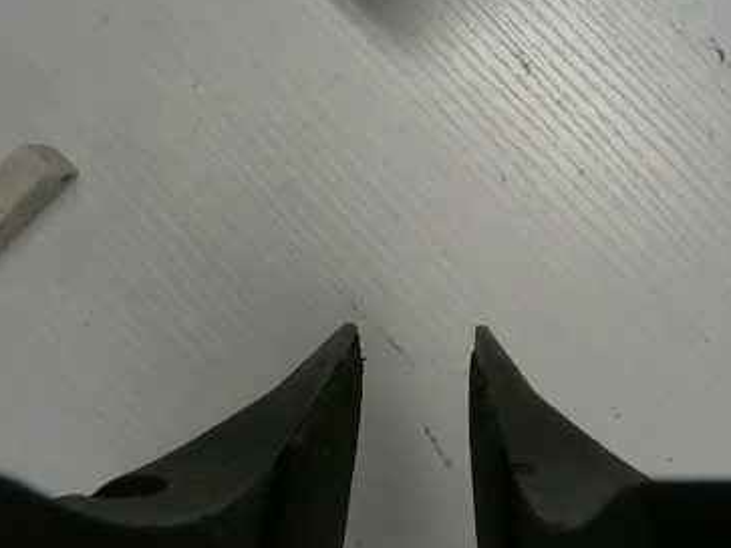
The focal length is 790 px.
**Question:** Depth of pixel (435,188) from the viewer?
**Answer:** 24.8 centimetres

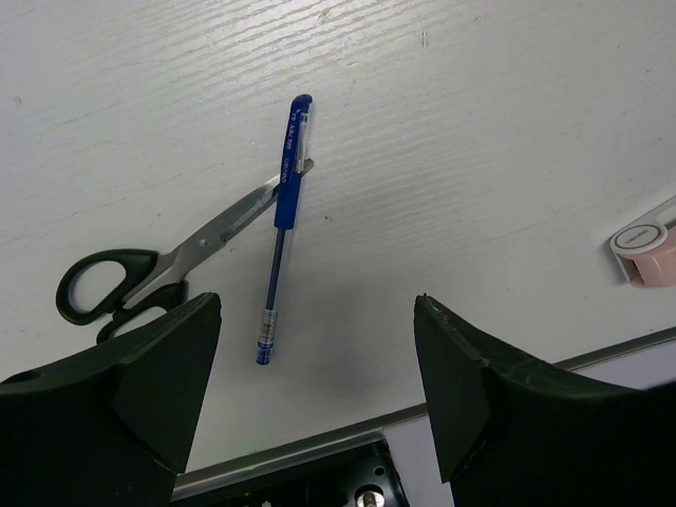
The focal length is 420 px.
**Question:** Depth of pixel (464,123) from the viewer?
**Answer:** 20.9 centimetres

